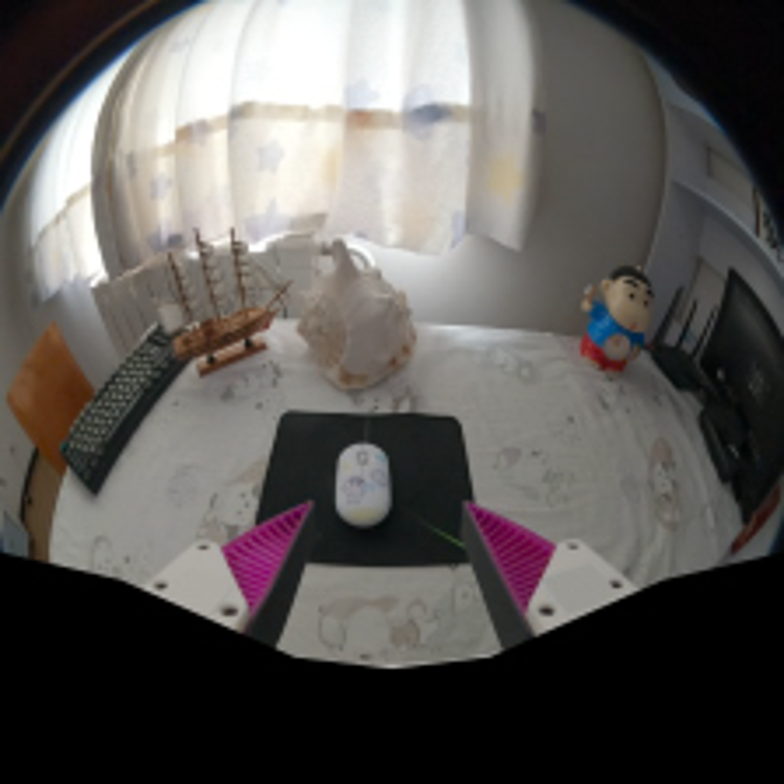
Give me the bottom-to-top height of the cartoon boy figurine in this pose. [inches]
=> approx. 8.4in
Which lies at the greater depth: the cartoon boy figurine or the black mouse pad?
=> the cartoon boy figurine
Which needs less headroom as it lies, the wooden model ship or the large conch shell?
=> the large conch shell
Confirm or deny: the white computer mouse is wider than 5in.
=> no
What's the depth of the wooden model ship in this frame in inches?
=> approx. 17.0in
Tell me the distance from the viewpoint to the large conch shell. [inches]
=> approx. 16.1in
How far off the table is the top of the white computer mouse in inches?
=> approx. 1.3in
